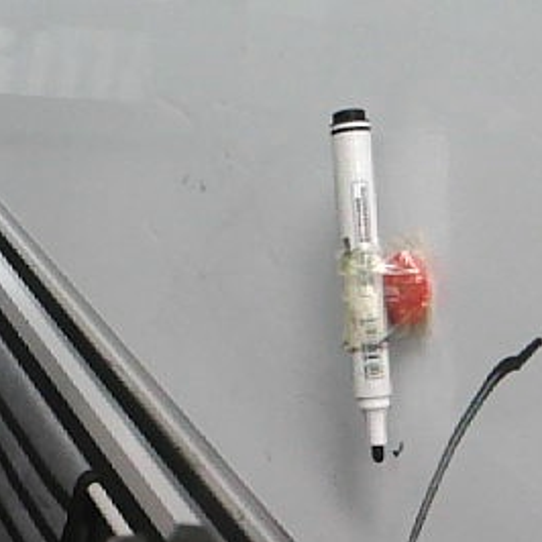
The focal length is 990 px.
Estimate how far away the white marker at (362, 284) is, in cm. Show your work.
True size ≈ 13.8 cm
Opposite edges: (350, 111), (376, 460)
Size in the image = √((376 − 350)² + (460 − 111)²) = 350 px
Depth = focal length × true size / size in the image = 990 × 13.8 / 350 = 39.0 cm
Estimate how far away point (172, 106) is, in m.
0.547
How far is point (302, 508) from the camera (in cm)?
46.1
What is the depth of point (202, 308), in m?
0.528
